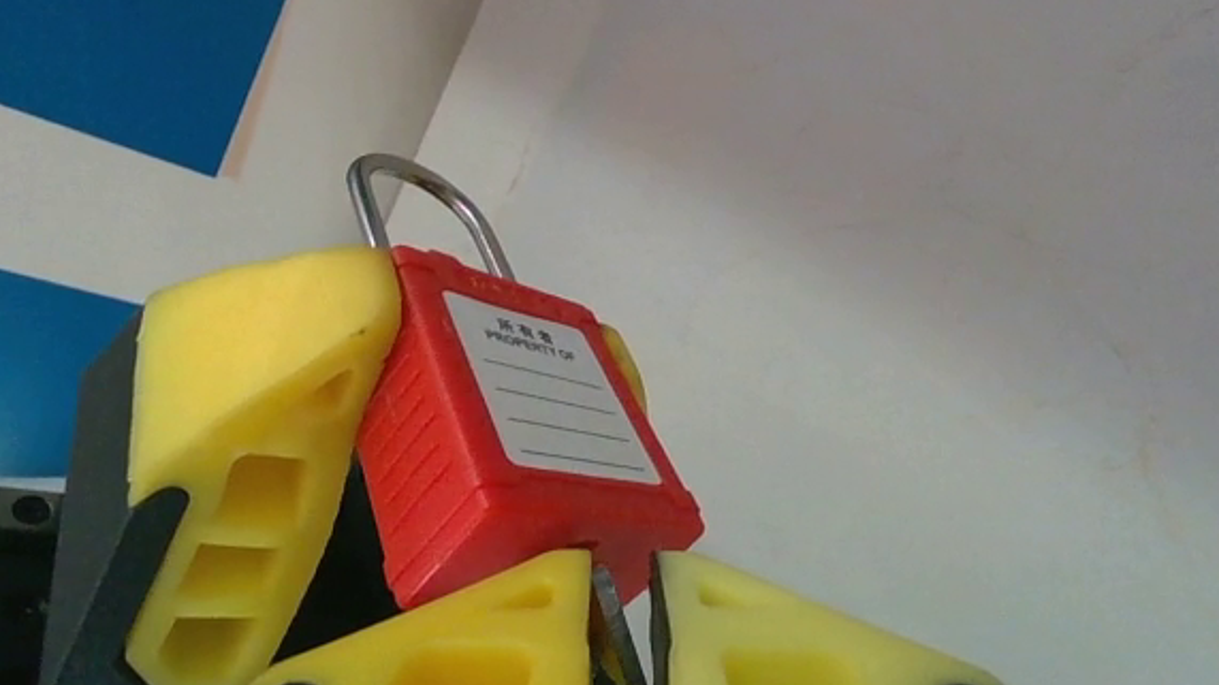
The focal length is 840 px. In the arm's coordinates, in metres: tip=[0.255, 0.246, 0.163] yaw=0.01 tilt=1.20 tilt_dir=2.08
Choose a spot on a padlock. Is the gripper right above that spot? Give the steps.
Padlock: at (507, 442)
Spot straight below the gripper: (1183, 667)
Gap right in the image ≈ -0.006 m
Gap up in the image ≈ 0.016 m
Image right, in the arm's axes = (cos(yaw), sin(yaw)) = (cos(0.01), sin(0.01)) = (1.000, 0.010)
Image up, in the arm's axes = (-sin(yaw), cos(yaw)) = (-0.010, 1.000)
Move = gap right × image right + gap up × image up = -0.006 × (1.000, 0.010) + 0.016 × (-0.010, 1.000) = (-0.006, 0.016) m
New position = tip + move = (0.255, 0.246) + (-0.006, 0.016) = (0.249, 0.262) m
Distance to move = √((-0.006)² + 0.016²) = 0.017 m
Lined up (within 0.02 m)? 0.017 < 0.02, so yes
